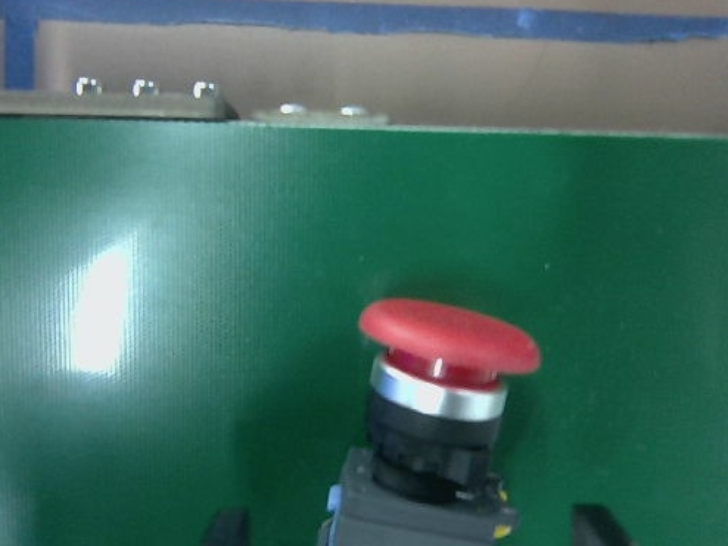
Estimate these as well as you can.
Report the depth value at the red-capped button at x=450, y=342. 14.7 centimetres
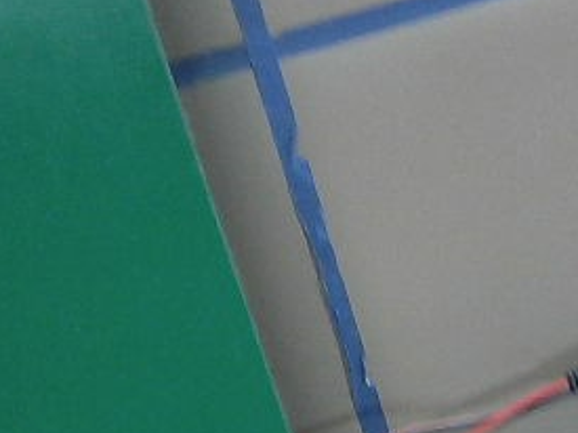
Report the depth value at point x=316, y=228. 36.3 centimetres
